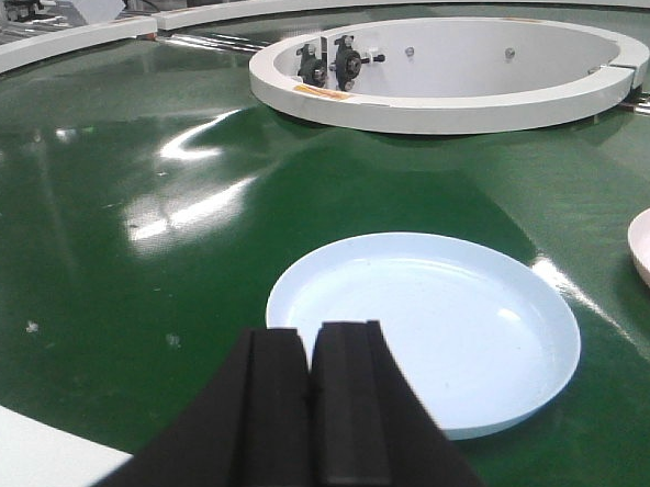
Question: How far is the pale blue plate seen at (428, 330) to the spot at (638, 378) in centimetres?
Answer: 11.6

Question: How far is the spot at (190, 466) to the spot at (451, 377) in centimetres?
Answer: 26.4

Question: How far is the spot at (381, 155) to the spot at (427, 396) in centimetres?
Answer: 34.7

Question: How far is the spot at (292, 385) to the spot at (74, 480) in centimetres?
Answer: 21.8

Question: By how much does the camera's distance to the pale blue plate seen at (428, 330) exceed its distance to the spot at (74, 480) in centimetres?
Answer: 8.9

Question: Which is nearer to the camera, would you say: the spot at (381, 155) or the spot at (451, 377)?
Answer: spot at (451, 377)

